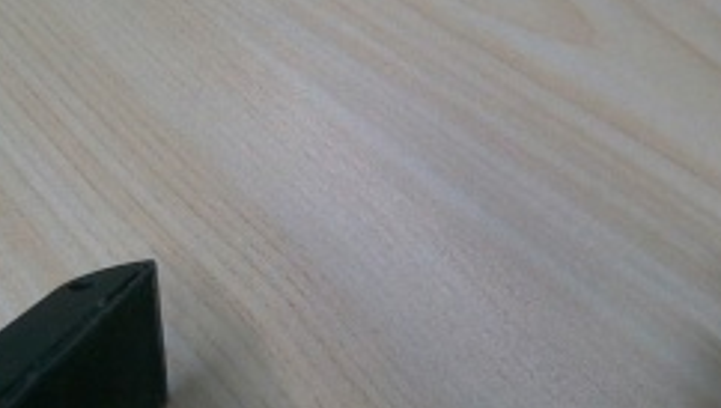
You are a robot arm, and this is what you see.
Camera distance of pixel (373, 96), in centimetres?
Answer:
It's about 12.8 centimetres away.
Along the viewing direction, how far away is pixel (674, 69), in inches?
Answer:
That's 5.0 inches.
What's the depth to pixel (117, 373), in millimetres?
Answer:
It's roughly 74 millimetres from the lens.
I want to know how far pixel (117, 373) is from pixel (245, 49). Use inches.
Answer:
It comes to 3.2 inches.
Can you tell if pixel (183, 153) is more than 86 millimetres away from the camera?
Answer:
Yes
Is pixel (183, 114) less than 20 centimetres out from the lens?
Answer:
Yes
